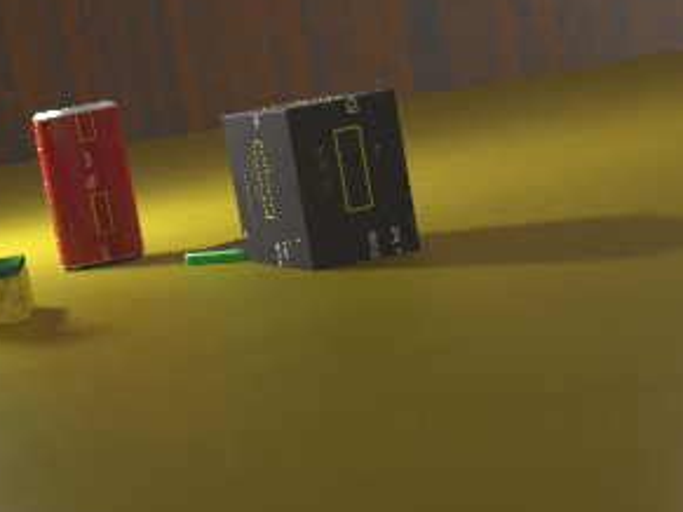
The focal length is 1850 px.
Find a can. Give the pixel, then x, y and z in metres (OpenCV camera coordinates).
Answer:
(88, 186), at (-0.190, -0.052, 1.388)

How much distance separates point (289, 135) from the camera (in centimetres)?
111.0

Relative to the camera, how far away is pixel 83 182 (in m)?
1.387

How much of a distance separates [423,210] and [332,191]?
0.285 m

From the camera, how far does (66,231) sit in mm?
1397

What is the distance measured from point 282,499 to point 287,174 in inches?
23.51

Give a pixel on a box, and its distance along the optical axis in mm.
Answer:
(322, 182), 1118 mm

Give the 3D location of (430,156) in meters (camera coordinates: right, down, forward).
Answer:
(0.095, -0.107, 2.019)

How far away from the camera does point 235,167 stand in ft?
4.046

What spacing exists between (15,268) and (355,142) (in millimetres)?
220

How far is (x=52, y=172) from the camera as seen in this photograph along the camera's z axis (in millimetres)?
1394

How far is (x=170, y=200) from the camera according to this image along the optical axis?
2064 mm

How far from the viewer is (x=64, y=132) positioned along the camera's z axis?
138.4 cm

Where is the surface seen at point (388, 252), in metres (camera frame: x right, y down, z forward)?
(0.028, -0.002, 1.134)

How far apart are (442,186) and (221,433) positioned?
0.938m

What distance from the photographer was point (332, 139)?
1.119 m
